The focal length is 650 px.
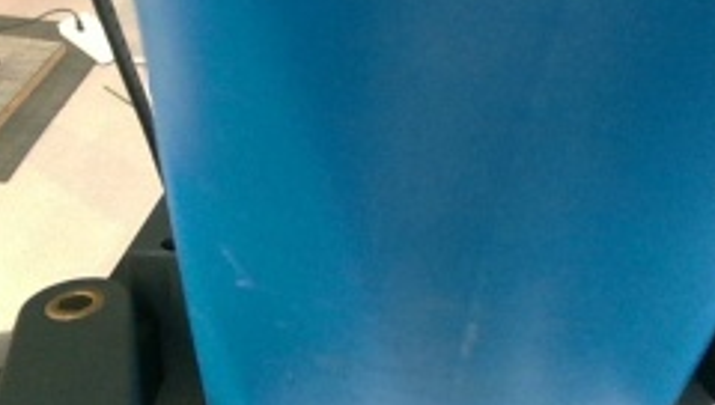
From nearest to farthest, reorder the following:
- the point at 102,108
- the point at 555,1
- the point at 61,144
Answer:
the point at 555,1 < the point at 61,144 < the point at 102,108

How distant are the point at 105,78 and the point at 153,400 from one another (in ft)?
6.214

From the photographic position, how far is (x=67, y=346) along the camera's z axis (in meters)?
0.067

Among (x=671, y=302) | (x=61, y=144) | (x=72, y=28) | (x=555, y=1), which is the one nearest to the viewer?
(x=555, y=1)

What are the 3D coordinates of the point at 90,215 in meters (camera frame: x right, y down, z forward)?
(-0.587, 0.028, 1.416)

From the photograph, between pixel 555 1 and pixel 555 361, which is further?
pixel 555 361

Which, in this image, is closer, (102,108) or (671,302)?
(671,302)

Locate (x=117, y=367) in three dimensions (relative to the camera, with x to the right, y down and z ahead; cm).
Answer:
(-2.4, 1.6, 6.5)

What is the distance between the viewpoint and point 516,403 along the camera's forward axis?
68 millimetres

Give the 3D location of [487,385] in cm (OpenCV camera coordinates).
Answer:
(1.3, 1.8, 6.6)

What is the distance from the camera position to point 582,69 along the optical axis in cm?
4.2

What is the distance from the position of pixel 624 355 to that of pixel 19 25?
2332 millimetres

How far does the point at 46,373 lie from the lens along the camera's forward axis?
0.064 metres

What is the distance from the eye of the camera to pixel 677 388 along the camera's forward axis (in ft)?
0.249

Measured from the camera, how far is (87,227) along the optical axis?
4.547 feet

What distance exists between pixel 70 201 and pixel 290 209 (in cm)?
153.4

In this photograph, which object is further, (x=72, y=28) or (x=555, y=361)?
(x=72, y=28)

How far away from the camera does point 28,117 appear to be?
5.466 feet

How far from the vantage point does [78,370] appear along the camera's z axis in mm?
65

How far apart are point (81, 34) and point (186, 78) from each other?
86.26 inches

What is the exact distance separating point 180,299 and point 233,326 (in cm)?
1.9

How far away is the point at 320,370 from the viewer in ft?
0.215

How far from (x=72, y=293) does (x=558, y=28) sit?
6.2cm
